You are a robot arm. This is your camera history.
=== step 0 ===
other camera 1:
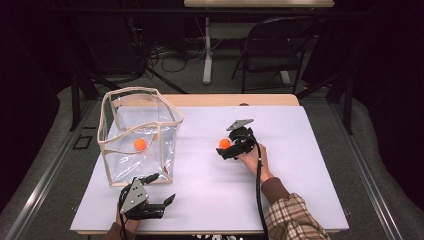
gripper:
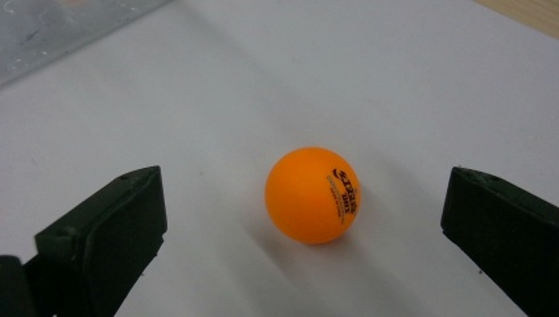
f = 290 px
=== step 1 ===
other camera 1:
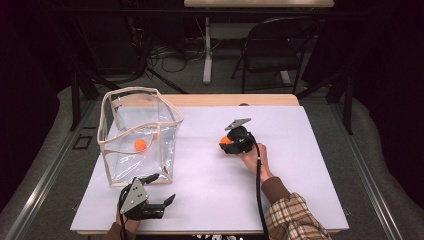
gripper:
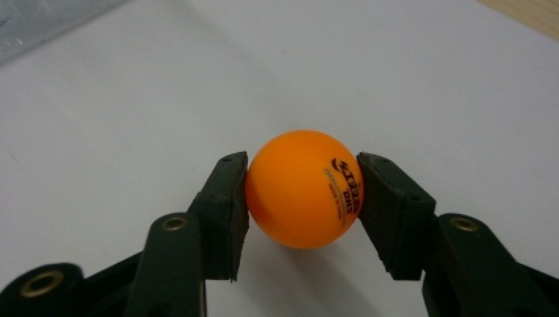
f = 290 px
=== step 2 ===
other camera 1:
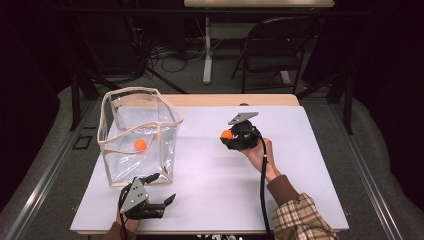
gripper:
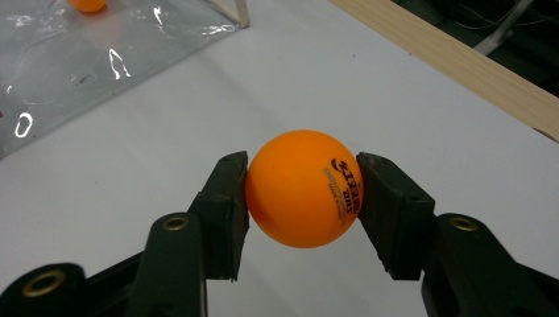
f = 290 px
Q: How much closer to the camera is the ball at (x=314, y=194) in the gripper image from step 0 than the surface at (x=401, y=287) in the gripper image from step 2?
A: 7.3 cm
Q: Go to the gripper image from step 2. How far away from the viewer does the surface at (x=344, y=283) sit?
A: 17.6 cm
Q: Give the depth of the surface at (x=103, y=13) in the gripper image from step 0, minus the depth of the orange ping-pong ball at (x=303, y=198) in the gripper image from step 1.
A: 14.2 cm
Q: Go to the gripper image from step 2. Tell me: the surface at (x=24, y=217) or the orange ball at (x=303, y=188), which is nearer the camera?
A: the orange ball at (x=303, y=188)
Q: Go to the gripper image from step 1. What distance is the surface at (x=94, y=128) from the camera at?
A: 15.5 cm
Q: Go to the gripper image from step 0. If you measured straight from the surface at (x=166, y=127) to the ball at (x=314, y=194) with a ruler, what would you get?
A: 10.1 cm
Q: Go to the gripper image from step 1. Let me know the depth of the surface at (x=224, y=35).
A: 18.9 cm
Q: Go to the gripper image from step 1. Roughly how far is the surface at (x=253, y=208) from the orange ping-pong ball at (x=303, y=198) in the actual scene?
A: 2.1 cm
